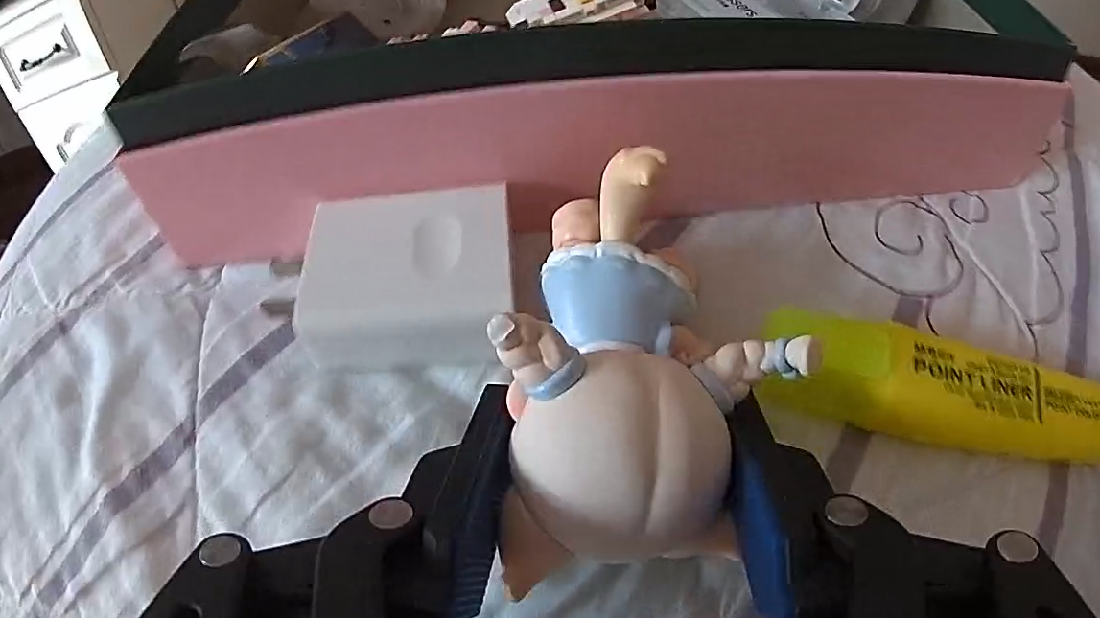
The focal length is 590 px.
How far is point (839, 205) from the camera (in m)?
0.17
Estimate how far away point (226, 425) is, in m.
0.11
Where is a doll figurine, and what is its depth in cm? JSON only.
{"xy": [622, 399], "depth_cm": 9.1}
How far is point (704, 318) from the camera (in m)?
0.14
